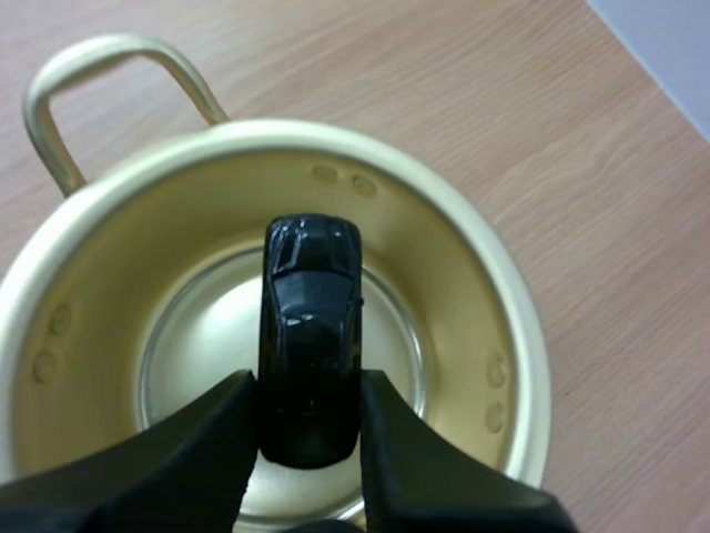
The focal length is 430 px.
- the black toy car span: 0.067 m.
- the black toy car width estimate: 0.026 m.
